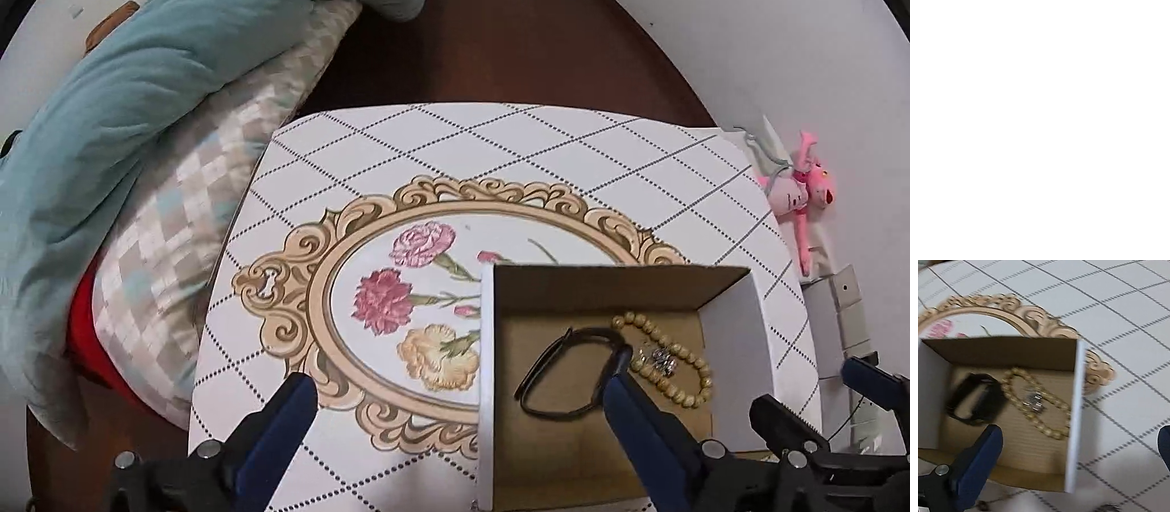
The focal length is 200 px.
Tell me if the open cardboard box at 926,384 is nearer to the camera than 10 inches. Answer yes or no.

Yes.

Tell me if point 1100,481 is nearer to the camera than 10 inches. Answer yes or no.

Yes.

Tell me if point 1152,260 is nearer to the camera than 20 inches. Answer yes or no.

Yes.

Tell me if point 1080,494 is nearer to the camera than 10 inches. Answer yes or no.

Yes.

